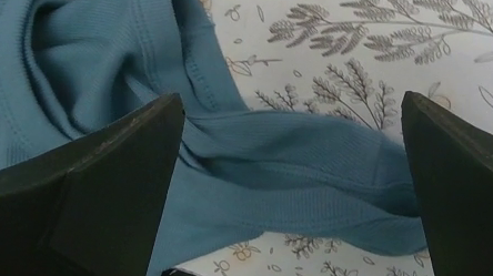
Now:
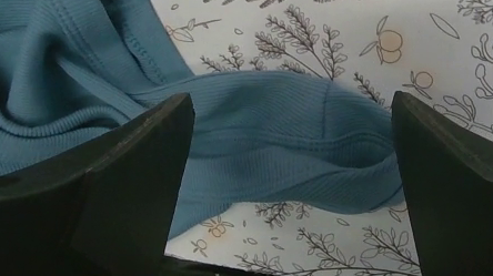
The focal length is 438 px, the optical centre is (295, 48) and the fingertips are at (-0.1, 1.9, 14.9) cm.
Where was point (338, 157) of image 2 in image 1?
[380, 203]
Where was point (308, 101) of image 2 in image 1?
[358, 147]
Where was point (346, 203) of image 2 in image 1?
[376, 244]
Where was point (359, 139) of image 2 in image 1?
[401, 188]
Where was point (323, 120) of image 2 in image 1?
[369, 166]
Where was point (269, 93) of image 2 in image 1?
[323, 136]
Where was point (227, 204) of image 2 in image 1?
[260, 231]
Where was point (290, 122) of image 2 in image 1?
[336, 164]
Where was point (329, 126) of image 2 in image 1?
[373, 173]
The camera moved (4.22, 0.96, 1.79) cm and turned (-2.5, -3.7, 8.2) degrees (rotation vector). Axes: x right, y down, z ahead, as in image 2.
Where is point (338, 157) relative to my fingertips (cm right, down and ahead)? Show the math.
Match in image 1: (380, 203)
Lens distortion: small
Without the rotation = (380, 203) rotated by (2.5, 3.7, -8.2) degrees = (428, 169)
Parallax in x = 428 - 338 = 90 px
Pixels from centre = 428 - 295 = 133 px
Depth = (focal length * move right - pixels from centre * move ahead) / parallax = (438 * 4.22 - 133 * 1.79) / 90 = (1848.36 - 238.07) / 90 = 1610.29 / 90 = 17.9 cm
Right of the camera = (x - centre x) * depth / focal length = (338 - 295) * 17.9 / 438 = 1.8 cm
Down from the camera = (y - centre y) * depth / focal length = (157 - 48) * 17.9 / 438 = 4.5 cm
From the fingertips = (right, down, depth) - fingertips = (1.8, 4.5, 17.9) - (-0.1, 1.9, 14.9) = (1.9, 2.6, 3.0) cm
Is that point where the fingertips would close? no
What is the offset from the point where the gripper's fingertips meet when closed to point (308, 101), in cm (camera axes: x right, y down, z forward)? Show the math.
Match in image 1: (358, 147)
Lens distortion: small
Without the rotation = (358, 147) rotated by (2.5, 3.7, -8.2) degrees = (399, 116)
Parallax in x = 399 - 308 = 91 px
Pixels from centre = 399 - 295 = 104 px
Depth = (focal length * move right - pixels from centre * move ahead) / parallax = (438 * 4.22 - 104 * 1.79) / 91 = (1848.36 - 186.16) / 91 = 1662.2 / 91 = 18.3 cm
Right of the camera = (x - centre x) * depth / focal length = (308 - 295) * 18.3 / 438 = 0.5 cm
Down from the camera = (y - centre y) * depth / focal length = (101 - 48) * 18.3 / 438 = 2.2 cm
From the fingertips = (right, down, depth) - fingertips = (0.5, 2.2, 18.3) - (-0.1, 1.9, 14.9) = (0.6, 0.3, 3.4) cm
Is that point where the fingertips would close? no
